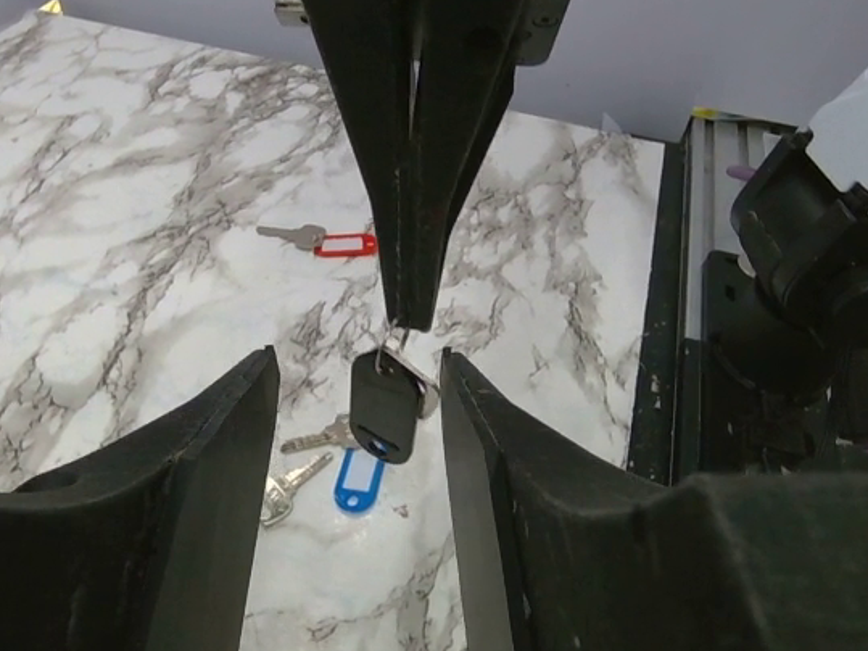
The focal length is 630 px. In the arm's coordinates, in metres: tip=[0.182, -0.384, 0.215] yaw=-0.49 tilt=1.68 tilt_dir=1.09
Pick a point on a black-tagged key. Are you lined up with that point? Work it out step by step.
Black-tagged key: at (385, 410)
Spot straight below the gripper: (363, 642)
Offset right in the picture: about 0.008 m
Offset up in the picture: about 0.009 m
Picture right, in the arm's axes = (cos(yaw), sin(yaw)) = (cos(-0.49), sin(-0.49)) = (0.882, -0.471)
Picture up, in the arm's axes = (-sin(yaw), cos(yaw)) = (0.471, 0.882)
Move = offset right * picture right + offset up * picture up = 0.008 * (0.882, -0.471) + 0.009 * (0.471, 0.882) = (0.011, 0.004) m
Goal = tip + move = (0.182, -0.384) + (0.011, 0.004) = (0.193, -0.380) m
Distance to move = sqrt(0.011^2 + 0.004^2) = 0.012 m
Lined up (within 0.02 m)? 0.012 < 0.02, so yes
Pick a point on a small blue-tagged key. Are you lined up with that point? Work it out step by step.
Small blue-tagged key: at (356, 487)
Spot straight below the gripper: (363, 642)
Offset right in the picture: about -0.006 m
Offset up in the picture: about 0.074 m
Picture right, in the arm's axes = (cos(yaw), sin(yaw)) = (cos(-0.49), sin(-0.49)) = (0.882, -0.471)
Picture up, in the arm's axes = (-sin(yaw), cos(yaw)) = (0.471, 0.882)
Move = offset right * picture right + offset up * picture up = -0.006 * (0.882, -0.471) + 0.074 * (0.471, 0.882) = (0.030, 0.068) m
Goal = tip + move = (0.182, -0.384) + (0.030, 0.068) = (0.212, -0.316) m
Distance to move = sqrt(0.030^2 + 0.068^2) = 0.074 m
Lined up (within 0.02 m)? 0.074 >= 0.02, so no
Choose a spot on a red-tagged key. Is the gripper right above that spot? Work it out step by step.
Red-tagged key: at (338, 245)
Spot straight below the gripper: (363, 642)
Offset right in the picture: about -0.025 m
Offset up in the picture: about 0.263 m
Picture right, in the arm's axes = (cos(yaw), sin(yaw)) = (cos(-0.49), sin(-0.49)) = (0.882, -0.471)
Picture up, in the arm's axes = (-sin(yaw), cos(yaw)) = (0.471, 0.882)
Move = offset right * picture right + offset up * picture up = -0.025 * (0.882, -0.471) + 0.263 * (0.471, 0.882) = (0.102, 0.244) m
Goal = tip + move = (0.182, -0.384) + (0.102, 0.244) = (0.284, -0.140) m
Distance to move = sqrt(0.102^2 + 0.244^2) = 0.264 m
Lined up (within 0.02 m)? 0.264 >= 0.02, so no
